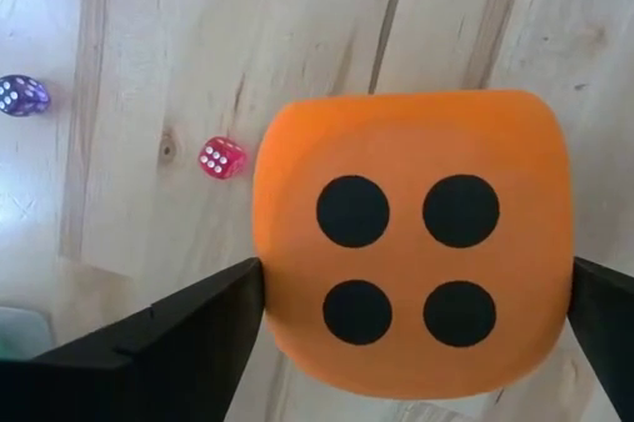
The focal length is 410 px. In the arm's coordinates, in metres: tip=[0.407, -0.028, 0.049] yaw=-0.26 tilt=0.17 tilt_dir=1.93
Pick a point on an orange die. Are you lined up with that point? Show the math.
Orange die: at (413, 217)
Going straight down, the gripper lands at: (416, 271)
Offset right in the picture ≈ -0.001 m
Offset up in the picture ≈ 0.017 m
Picture right, in the arm's axes = (cos(yaw), sin(yaw)) = (cos(-0.26), sin(-0.26)) = (0.966, -0.257)
Picture up, in the arm's axes = (-sin(yaw), cos(yaw)) = (0.257, 0.966)
Move = offset right × picture right + offset up × picture up = -0.001 × (0.966, -0.257) + 0.017 × (0.257, 0.966) = (0.003, 0.017) m
Goal = tip + move = (0.407, -0.028) + (0.003, 0.017) = (0.410, -0.011) m
Length of the move = √(0.003² + 0.017²) = 0.017 m
Lined up (within 0.02 m)? 0.017 < 0.02, so yes
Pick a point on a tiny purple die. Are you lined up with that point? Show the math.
Tiny purple die: at (18, 93)
Going straight down, the gripper lands at: (416, 271)
Offset right in the picture ≈ -0.168 m
Offset up in the picture ≈ 0.053 m
Picture right, in the arm's axes = (cos(yaw), sin(yaw)) = (cos(-0.26), sin(-0.26)) = (0.966, -0.257)
Picture up, in the arm's axes = (-sin(yaw), cos(yaw)) = (0.257, 0.966)
Move = offset right × picture right + offset up × picture up = -0.168 × (0.966, -0.257) + 0.053 × (0.257, 0.966) = (-0.149, 0.094) m
Goal = tip + move = (0.407, -0.028) + (-0.149, 0.094) = (0.258, 0.066) m
Length of the move = √((-0.149)² + 0.094²) = 0.176 m
Lined up (within 0.02 m)? 0.176 ≥ 0.02, so no
